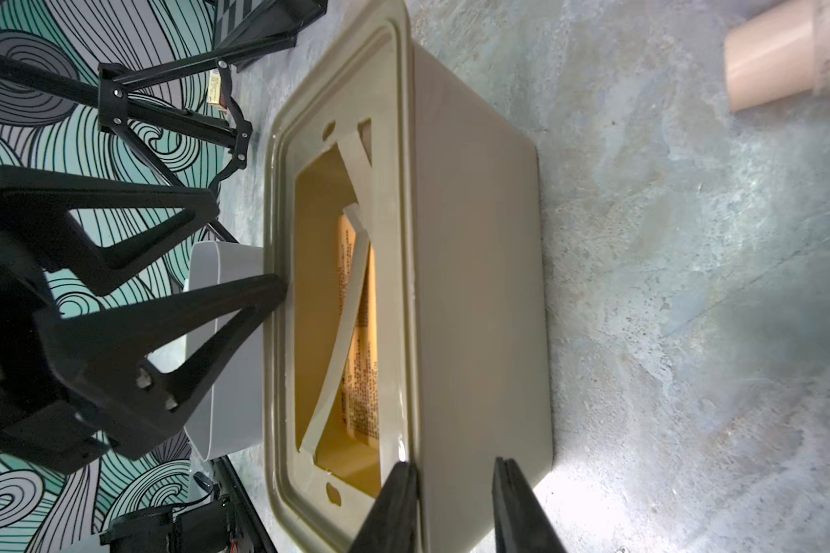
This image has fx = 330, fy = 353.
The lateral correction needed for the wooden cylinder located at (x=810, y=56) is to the right.
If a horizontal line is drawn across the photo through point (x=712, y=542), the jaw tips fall above it.
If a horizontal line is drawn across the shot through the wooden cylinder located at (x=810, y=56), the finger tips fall below it.
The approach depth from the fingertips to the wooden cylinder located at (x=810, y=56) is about 2.0 inches.
